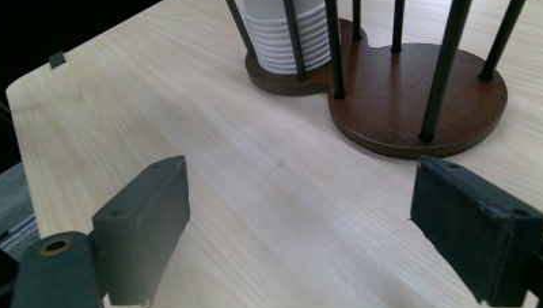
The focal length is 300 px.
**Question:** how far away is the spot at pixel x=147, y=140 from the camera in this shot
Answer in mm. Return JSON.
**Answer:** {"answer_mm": 244}

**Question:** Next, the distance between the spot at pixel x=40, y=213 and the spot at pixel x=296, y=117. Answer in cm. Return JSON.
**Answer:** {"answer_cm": 20.3}

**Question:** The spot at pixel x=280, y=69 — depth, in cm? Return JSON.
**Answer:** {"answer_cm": 23.4}

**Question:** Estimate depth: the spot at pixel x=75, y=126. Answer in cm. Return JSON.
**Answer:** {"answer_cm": 28.6}

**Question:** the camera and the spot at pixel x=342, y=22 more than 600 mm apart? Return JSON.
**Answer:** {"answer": false}

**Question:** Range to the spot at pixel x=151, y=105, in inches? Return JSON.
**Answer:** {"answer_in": 10.9}

